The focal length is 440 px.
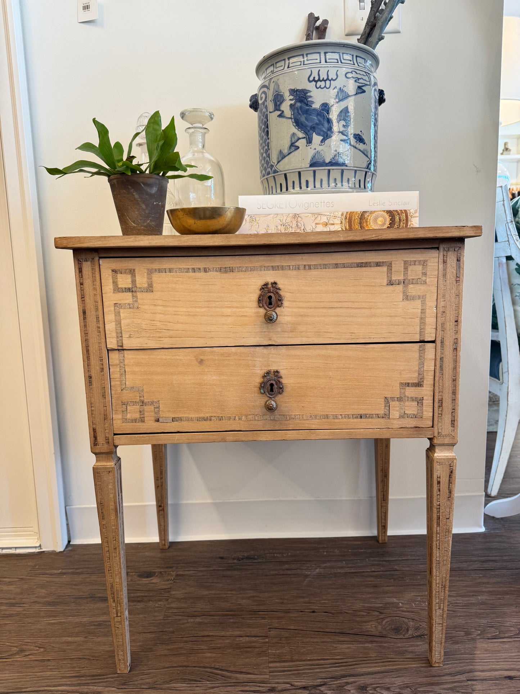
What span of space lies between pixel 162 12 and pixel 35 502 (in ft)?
4.27

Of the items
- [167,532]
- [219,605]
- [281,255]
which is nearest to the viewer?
[281,255]

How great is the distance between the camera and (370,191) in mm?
886

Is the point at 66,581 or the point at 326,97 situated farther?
the point at 66,581

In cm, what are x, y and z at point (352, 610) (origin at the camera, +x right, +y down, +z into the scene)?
(20, 57, 95)

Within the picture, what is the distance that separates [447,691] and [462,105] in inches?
48.9

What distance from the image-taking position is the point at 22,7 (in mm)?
1062

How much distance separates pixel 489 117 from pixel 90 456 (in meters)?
1.36

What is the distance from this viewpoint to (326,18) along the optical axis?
1064 mm

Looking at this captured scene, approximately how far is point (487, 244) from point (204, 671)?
1142mm

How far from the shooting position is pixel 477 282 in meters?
1.15

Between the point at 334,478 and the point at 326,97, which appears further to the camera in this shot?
the point at 334,478

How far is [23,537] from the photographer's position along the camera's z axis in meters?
1.24

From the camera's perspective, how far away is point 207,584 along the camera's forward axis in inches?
41.5

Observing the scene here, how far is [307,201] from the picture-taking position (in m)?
0.78

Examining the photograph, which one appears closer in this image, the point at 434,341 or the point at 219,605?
the point at 434,341

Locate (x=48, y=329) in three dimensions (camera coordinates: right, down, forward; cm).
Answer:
(-56, -5, 116)

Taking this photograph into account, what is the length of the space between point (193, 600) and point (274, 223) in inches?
32.9

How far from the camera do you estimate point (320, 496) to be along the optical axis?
1.23m

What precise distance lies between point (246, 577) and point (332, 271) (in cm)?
78

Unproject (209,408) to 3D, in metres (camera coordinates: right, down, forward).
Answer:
(-0.09, 0.10, 0.75)

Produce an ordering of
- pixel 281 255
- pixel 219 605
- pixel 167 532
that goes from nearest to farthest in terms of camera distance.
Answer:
pixel 281 255 → pixel 219 605 → pixel 167 532

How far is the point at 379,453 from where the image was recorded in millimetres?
1148
